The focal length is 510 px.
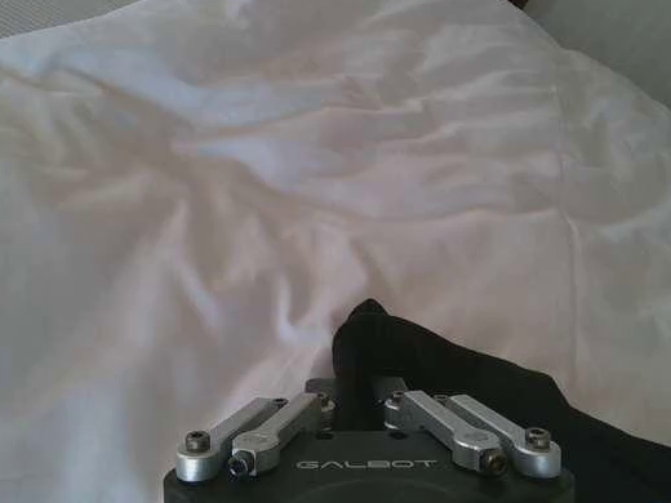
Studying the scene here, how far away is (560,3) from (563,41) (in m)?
0.20

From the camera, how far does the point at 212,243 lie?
1.032ft

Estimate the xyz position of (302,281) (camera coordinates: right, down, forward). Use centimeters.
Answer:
(-2.1, 2.0, 32.6)

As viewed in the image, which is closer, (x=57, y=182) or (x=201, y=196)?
(x=57, y=182)

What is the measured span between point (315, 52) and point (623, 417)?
1.483ft

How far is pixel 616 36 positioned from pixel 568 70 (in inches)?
88.30

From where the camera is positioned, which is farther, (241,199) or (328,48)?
(328,48)

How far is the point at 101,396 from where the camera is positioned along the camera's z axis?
217mm

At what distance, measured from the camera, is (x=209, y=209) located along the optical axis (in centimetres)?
34.1

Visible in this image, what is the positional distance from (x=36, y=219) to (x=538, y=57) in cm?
91.2

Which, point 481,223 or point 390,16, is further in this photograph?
point 390,16

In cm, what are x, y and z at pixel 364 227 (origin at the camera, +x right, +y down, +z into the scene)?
(2.2, -1.8, 39.8)

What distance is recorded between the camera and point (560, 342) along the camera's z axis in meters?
0.38

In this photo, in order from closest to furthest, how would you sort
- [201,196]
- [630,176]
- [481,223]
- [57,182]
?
[57,182] → [201,196] → [481,223] → [630,176]

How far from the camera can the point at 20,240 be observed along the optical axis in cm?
23.6

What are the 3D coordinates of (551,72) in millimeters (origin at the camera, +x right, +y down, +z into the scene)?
(372, -308, 896)

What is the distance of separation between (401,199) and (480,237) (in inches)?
2.90

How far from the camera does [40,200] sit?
256 millimetres

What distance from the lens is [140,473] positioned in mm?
206

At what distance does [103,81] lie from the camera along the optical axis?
364 mm

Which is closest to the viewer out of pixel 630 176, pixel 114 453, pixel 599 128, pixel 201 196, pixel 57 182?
pixel 114 453

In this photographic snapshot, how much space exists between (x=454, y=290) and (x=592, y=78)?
891 millimetres

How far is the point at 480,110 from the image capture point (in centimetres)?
64.5
